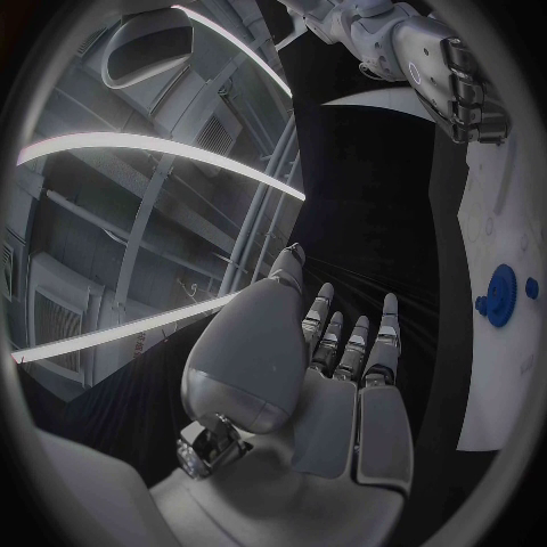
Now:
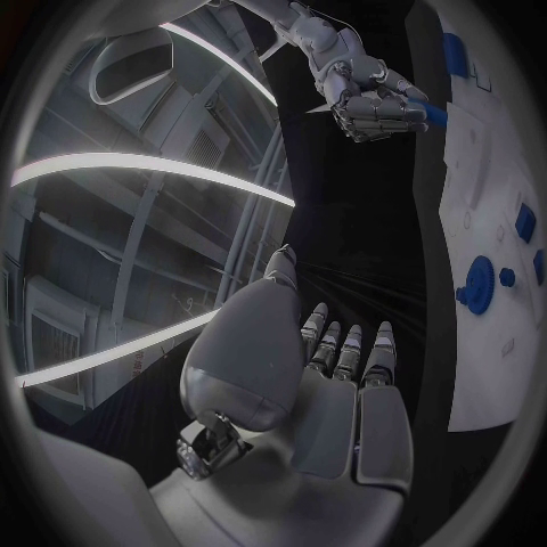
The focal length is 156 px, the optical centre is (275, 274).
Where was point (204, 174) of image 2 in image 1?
[215, 161]
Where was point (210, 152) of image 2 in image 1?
[221, 138]
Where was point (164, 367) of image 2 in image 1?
[164, 350]
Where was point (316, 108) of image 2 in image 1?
[331, 101]
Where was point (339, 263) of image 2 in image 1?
[347, 262]
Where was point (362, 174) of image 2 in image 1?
[376, 173]
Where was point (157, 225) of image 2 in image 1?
[165, 208]
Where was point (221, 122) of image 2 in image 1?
[234, 110]
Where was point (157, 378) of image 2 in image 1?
[156, 362]
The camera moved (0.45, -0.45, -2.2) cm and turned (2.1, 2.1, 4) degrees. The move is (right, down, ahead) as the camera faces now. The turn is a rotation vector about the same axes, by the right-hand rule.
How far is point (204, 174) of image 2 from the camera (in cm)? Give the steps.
Match in image 1: (215, 161)
Lens distortion: too large to triangulate
Depth ≈ 133.5 cm
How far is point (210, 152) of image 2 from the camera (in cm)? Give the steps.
Match in image 1: (221, 138)
Lens distortion: too large to triangulate
Depth ≈ 209.2 cm
